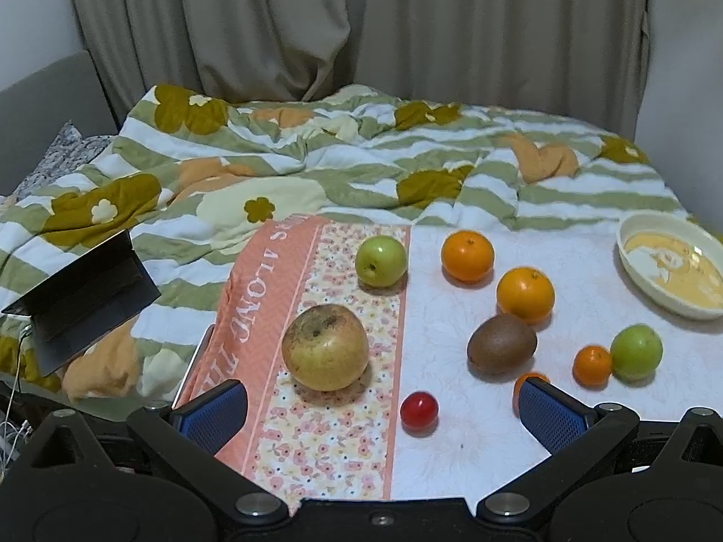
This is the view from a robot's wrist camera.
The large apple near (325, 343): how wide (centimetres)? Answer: Approximately 6.8 cm.
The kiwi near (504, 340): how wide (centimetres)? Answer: Approximately 6.2 cm.
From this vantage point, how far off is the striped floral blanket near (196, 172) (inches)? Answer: Approximately 37.3 in.
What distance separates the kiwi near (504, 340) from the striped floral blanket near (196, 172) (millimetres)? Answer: Approximately 886 mm.
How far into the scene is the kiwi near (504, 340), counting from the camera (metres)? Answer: Approximately 0.348 m.
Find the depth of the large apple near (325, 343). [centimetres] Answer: Approximately 32.0 cm.
